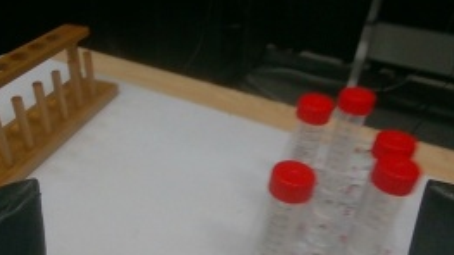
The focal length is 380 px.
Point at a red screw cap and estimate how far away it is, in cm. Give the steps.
Pixel: (356, 99)
Endpoints: (339, 100), (375, 100)
Size in pixels = 375 − 339 = 36 px
True size ≈ 2.1 cm
Depth = focal length × true size ÷ size in pixels = 380 × 2.1 ÷ 36 = 22.2 cm
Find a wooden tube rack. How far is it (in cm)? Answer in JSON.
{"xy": [4, 159], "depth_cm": 35.1}
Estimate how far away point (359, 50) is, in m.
1.538
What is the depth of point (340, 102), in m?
0.239
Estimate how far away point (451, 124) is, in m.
1.611
